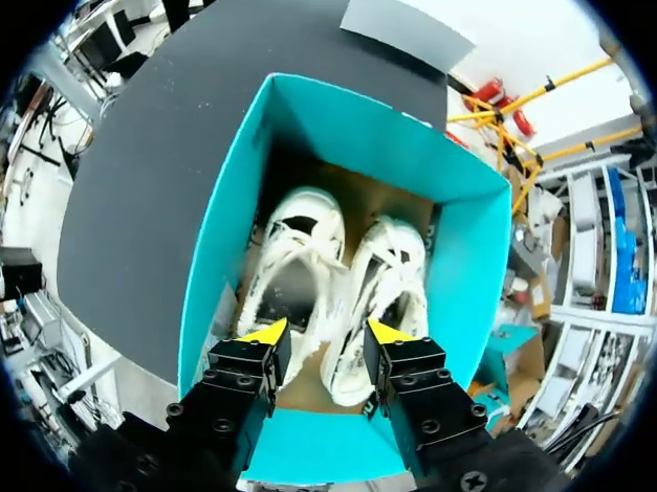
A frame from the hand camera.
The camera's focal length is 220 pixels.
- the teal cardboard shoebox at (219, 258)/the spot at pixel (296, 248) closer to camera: the teal cardboard shoebox at (219, 258)
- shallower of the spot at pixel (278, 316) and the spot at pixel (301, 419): the spot at pixel (278, 316)
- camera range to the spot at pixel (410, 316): 9.8 inches
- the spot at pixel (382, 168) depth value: 10.6 inches
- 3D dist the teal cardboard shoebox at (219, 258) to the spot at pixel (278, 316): 3.1 inches
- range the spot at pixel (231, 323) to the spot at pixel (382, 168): 10.8 inches
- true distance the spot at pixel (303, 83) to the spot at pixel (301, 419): 16.3 inches
